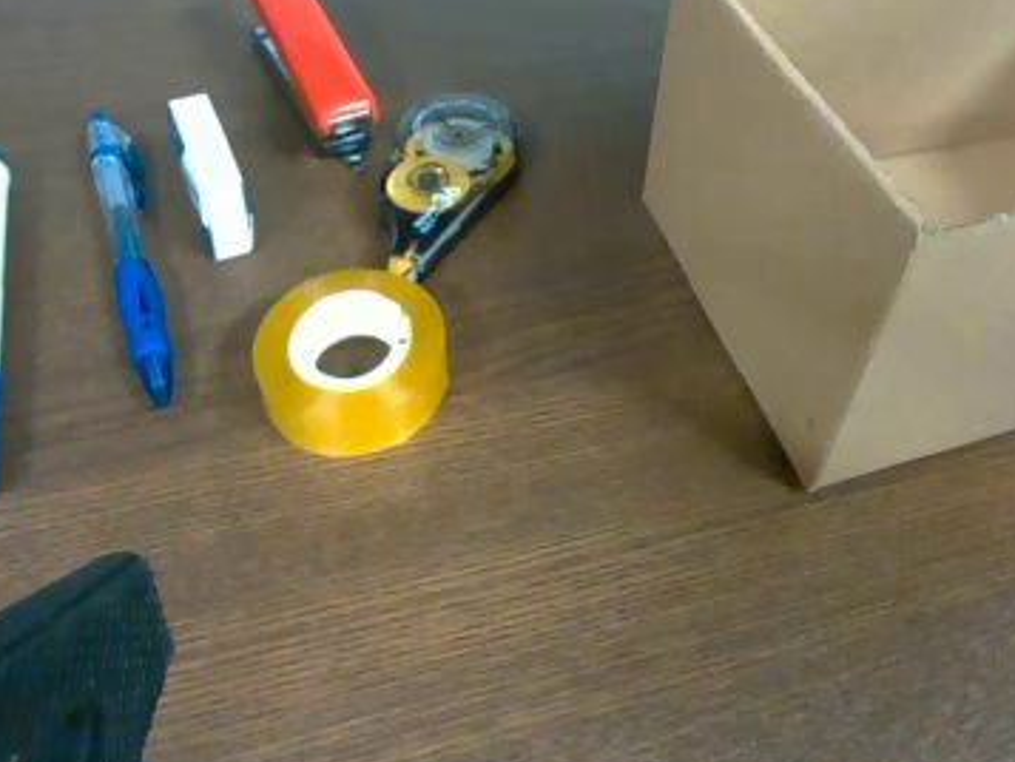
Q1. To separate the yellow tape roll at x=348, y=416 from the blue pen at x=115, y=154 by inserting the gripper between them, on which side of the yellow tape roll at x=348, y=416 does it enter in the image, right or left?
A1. Left

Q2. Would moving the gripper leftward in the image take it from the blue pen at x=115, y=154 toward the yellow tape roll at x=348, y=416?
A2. No

